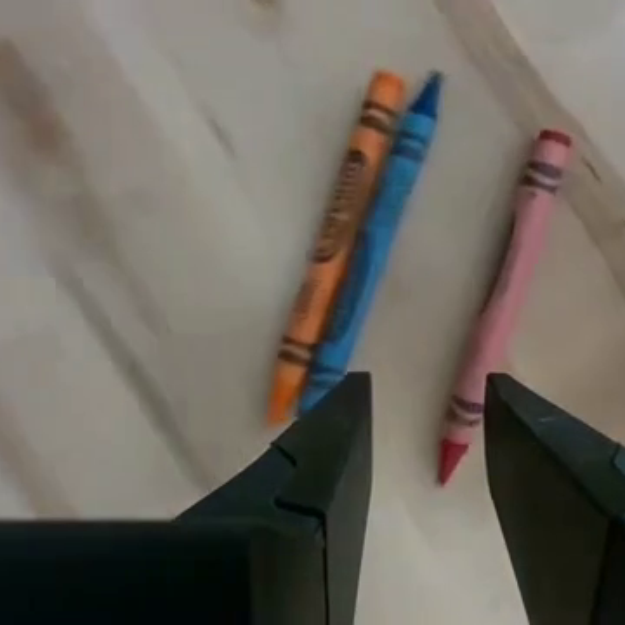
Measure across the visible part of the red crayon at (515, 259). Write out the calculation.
Real span ≈ 9.3 cm
Edges: (442, 485), (557, 130)
Span in pixels = √((557 − 442)² + (485 − 130)²) = 373 px
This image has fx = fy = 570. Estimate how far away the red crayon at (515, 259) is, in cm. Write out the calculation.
Depth = focal length × real span / span in pixels = 570 × 9.3 / 373 = 14.2 cm
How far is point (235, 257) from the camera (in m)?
0.146
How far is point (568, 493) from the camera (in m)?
0.070
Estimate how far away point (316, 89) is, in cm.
14.3
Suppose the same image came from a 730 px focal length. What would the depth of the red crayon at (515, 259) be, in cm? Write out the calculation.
Depth = focal length × real span / span in pixels = 730 × 9.3 / 373 = 18.2 cm
